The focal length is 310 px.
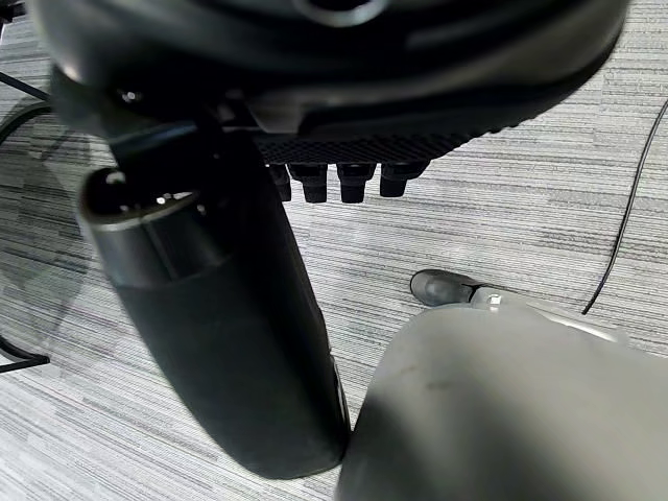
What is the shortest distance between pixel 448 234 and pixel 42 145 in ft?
4.006

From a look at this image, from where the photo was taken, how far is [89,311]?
33.73 inches

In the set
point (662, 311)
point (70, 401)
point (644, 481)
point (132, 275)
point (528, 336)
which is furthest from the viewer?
point (70, 401)

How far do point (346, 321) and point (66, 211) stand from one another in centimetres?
88.7

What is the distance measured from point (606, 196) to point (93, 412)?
4.069 feet

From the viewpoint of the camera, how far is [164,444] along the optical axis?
0.753m

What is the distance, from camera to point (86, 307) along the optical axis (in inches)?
33.95

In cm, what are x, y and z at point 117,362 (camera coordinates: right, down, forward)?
(-55.6, 26.4, 81.4)

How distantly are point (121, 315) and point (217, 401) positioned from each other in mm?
922

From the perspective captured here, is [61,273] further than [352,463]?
Yes

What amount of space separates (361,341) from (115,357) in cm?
65.7

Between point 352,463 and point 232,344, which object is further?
point 352,463

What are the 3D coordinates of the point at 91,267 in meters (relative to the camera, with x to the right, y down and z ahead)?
(-0.662, 0.020, 0.864)

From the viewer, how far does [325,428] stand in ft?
0.264

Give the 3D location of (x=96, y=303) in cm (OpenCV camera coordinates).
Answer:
(-63.7, 11.5, 85.0)

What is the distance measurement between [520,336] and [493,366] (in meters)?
0.019

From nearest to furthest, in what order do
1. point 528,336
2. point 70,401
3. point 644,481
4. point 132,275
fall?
point 132,275 < point 644,481 < point 528,336 < point 70,401

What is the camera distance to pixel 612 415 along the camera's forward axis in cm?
9.1

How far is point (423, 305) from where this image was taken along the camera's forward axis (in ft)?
1.944

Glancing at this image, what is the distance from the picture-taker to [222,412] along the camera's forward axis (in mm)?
69

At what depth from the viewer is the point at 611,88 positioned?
1.709 ft

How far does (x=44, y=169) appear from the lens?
3.141ft
